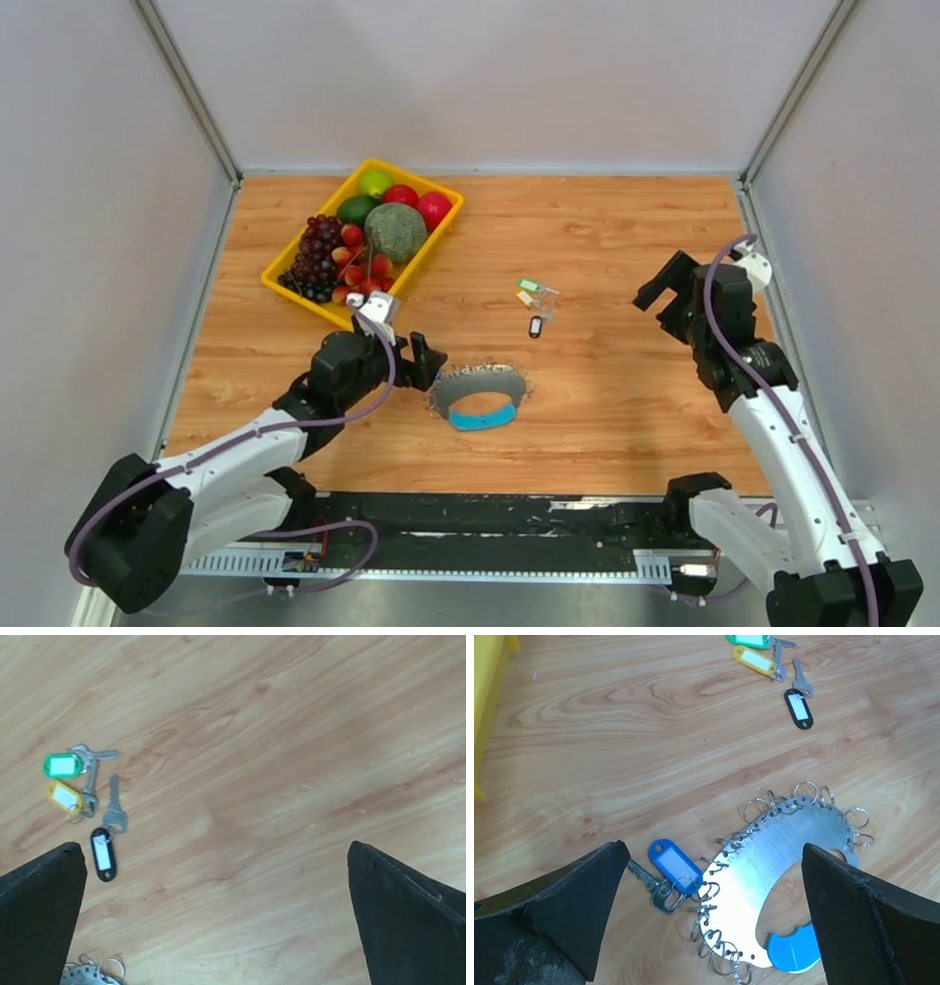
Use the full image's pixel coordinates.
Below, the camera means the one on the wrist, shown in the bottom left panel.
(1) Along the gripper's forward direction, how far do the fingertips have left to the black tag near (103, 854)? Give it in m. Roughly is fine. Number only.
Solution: 0.13
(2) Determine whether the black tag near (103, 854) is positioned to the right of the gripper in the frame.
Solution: nope
